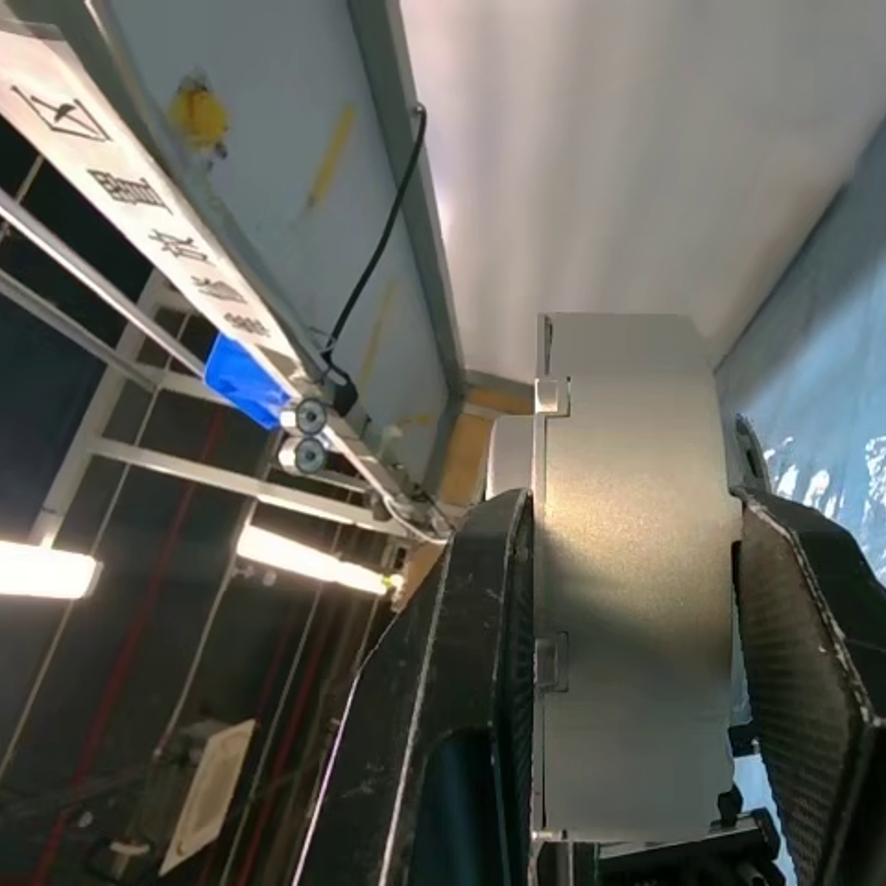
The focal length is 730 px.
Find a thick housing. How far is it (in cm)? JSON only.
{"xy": [632, 536], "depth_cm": 9.1}
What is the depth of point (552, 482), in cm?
9.3
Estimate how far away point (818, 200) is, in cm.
81.3
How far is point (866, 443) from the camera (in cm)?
49.0
